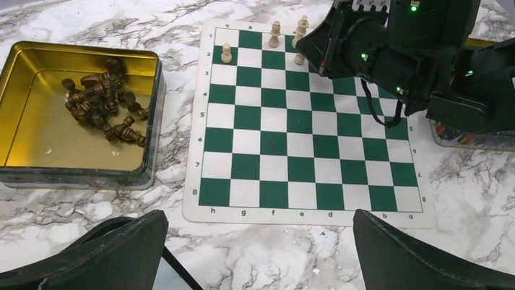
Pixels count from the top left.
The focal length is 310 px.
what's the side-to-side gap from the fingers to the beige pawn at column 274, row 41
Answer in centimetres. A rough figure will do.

Approximately 1 centimeter to the right.

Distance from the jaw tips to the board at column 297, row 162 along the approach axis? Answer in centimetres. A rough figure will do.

21 centimeters more.

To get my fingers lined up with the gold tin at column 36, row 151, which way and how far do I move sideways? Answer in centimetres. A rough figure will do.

Maybe 28 centimeters to the left.

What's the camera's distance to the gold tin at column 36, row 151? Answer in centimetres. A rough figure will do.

Somewhere near 38 centimeters.

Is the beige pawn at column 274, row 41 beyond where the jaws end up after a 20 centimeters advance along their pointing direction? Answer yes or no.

Yes.

